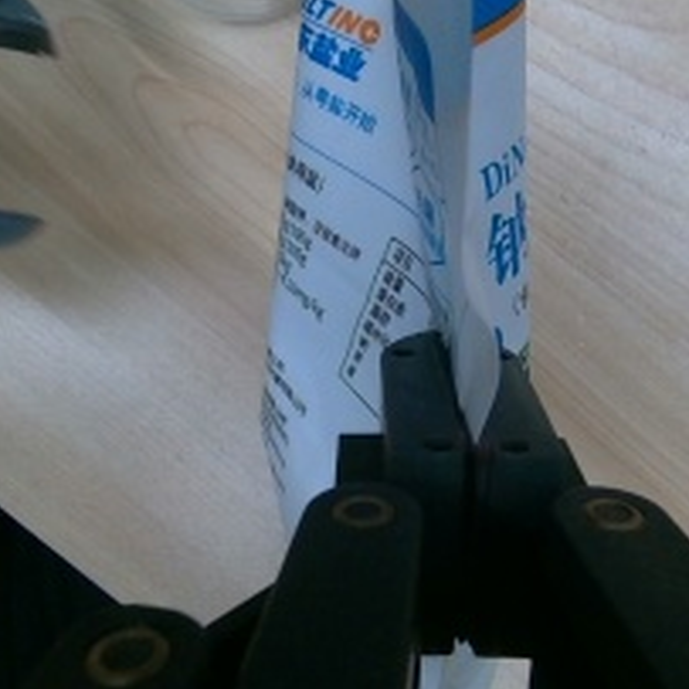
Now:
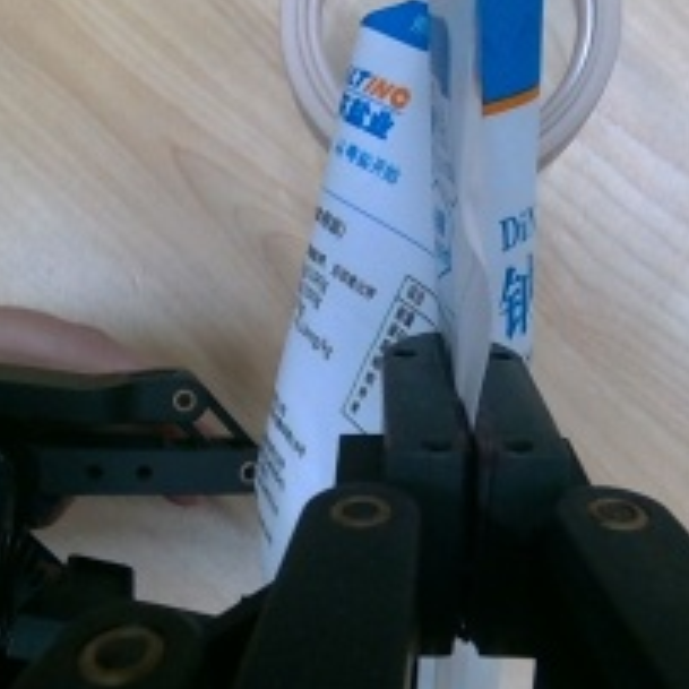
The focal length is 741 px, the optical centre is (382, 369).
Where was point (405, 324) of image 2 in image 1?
moved
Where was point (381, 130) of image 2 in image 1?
moved
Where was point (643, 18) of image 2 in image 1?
out of view
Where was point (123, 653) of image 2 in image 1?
on the gripper
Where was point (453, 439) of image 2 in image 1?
on the gripper
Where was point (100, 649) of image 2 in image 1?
on the gripper
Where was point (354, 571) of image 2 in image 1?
on the gripper
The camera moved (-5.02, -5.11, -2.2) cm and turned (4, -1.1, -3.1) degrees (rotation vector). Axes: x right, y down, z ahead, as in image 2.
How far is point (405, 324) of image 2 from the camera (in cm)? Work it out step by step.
Same point in image 1: it moved, so can't triangulate
Estimated depth ≈ 13.4 cm
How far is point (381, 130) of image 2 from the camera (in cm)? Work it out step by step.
Same point in image 1: it moved, so can't triangulate
Estimated depth ≈ 12.5 cm
